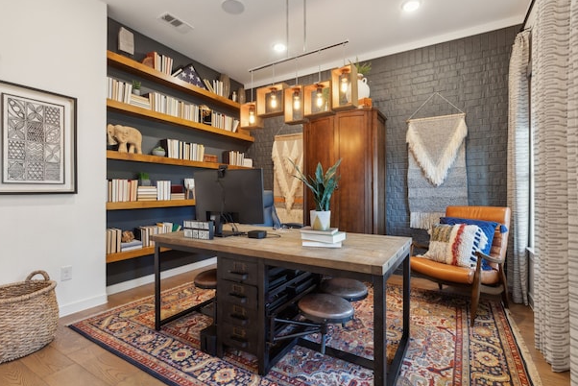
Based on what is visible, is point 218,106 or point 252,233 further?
point 218,106

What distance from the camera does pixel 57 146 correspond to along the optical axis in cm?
250

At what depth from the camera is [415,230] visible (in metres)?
3.58

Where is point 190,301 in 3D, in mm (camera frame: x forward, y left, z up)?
(2792, 972, -1082)

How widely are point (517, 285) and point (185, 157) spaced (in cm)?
396

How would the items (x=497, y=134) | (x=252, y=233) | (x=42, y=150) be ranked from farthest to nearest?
(x=497, y=134) > (x=42, y=150) > (x=252, y=233)

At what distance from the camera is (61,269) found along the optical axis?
254 centimetres

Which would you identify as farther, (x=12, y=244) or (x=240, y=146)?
(x=240, y=146)

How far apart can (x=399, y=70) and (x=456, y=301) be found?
9.38 feet

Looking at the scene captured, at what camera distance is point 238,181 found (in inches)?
78.2

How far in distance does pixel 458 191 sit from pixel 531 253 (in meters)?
0.94

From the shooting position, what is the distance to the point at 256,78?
4.77 m

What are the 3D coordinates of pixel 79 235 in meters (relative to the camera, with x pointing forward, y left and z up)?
(2.65, 1.95, -0.40)

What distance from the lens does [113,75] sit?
3.19 m

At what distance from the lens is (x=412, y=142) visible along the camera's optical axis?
138 inches

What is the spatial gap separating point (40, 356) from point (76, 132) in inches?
71.7

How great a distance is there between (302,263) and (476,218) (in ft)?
7.64

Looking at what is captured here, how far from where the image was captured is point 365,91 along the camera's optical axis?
11.0 feet

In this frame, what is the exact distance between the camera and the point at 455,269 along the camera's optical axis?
240 cm

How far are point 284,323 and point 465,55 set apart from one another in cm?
358

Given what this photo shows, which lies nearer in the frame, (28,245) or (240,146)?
(28,245)

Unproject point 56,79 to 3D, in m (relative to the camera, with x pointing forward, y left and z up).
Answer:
(2.50, 2.04, 1.00)

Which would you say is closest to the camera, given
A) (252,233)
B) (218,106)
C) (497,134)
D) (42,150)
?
(252,233)
